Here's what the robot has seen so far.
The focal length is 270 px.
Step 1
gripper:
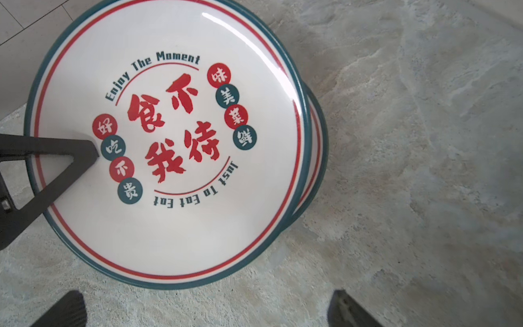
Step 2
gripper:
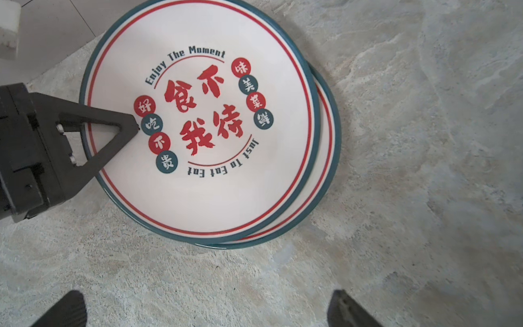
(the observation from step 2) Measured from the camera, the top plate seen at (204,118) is 9.1 inches away.
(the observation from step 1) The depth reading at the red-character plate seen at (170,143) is 7.7 inches.
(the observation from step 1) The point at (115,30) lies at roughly 6.8 inches from the camera.
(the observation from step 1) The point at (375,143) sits 11.3 inches from the camera.
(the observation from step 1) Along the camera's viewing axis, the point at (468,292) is 9.7 inches out.
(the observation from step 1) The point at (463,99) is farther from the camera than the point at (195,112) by 4.2 inches.
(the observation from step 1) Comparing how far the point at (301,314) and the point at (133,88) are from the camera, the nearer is the point at (133,88).
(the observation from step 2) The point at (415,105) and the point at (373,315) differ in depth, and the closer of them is the point at (373,315).
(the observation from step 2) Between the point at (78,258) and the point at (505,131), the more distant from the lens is the point at (505,131).
